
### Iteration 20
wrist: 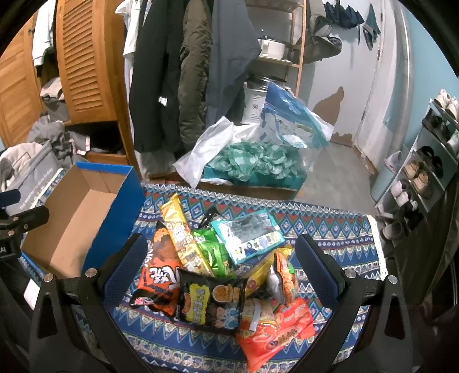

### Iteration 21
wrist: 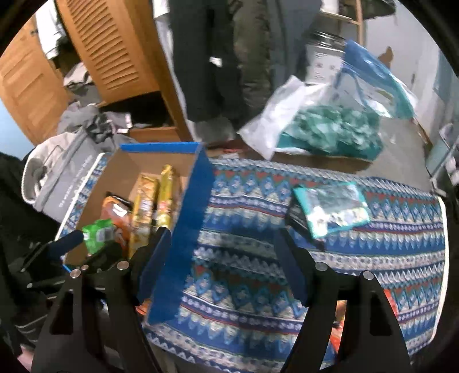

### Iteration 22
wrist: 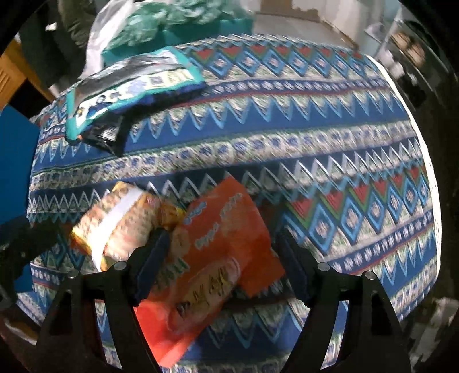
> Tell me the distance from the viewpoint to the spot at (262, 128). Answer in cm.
16.9
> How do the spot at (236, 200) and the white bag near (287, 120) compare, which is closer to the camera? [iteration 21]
spot at (236, 200)
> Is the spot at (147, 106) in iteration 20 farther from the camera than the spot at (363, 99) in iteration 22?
yes
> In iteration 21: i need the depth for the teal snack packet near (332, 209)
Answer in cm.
25.4
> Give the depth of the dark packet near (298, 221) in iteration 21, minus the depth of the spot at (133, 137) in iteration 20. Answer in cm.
-43.0
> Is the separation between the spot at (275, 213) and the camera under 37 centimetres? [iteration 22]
yes
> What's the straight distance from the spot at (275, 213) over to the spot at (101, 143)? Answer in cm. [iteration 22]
18.9
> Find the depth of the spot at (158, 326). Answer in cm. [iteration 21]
22.9
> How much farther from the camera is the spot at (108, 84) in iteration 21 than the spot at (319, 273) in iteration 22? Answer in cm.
54.4
